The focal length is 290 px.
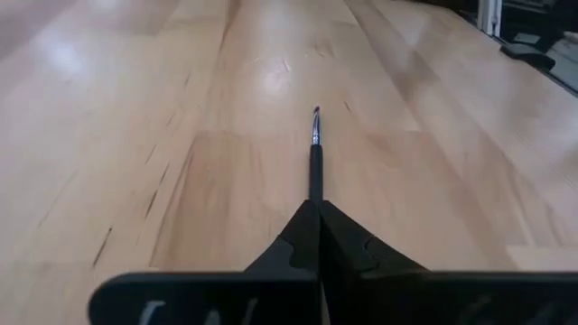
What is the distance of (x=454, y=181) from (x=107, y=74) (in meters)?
0.218

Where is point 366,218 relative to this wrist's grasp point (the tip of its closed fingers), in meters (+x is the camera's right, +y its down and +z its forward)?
(0.023, 0.005, 0.021)

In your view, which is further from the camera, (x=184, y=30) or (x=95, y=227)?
(x=184, y=30)

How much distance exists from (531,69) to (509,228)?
0.832ft

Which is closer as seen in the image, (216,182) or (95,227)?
(95,227)

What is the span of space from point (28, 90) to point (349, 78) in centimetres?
20.5

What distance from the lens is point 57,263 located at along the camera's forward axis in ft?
0.327

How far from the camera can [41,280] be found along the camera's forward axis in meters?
0.095

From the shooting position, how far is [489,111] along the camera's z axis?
0.220 m

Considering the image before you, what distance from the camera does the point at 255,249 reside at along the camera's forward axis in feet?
0.371

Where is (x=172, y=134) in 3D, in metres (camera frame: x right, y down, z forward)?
(-0.063, -0.016, 0.155)

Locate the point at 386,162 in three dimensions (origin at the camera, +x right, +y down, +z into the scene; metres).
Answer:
(0.052, -0.002, 0.161)

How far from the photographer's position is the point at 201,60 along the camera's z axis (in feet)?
0.711

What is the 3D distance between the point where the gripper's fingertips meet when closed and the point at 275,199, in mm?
29

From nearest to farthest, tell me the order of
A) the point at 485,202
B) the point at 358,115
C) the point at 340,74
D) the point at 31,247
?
the point at 31,247 < the point at 485,202 < the point at 358,115 < the point at 340,74

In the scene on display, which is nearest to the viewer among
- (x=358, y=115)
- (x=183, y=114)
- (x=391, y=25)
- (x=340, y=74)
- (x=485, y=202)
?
(x=485, y=202)

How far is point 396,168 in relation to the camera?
0.158 meters

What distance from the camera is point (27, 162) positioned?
0.128 meters

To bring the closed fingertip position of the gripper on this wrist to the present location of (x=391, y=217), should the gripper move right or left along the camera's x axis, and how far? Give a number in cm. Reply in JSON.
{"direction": "right", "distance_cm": 3.5}

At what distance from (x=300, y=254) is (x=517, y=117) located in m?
0.234

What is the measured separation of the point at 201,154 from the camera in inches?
5.78

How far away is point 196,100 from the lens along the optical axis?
0.179 m

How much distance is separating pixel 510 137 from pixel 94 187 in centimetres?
24.5

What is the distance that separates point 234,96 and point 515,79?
265 millimetres

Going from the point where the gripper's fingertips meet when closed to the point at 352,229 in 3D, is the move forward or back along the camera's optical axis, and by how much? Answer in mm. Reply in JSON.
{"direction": "back", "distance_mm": 30}

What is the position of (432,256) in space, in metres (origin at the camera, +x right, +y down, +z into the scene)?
(0.058, 0.038, 0.120)
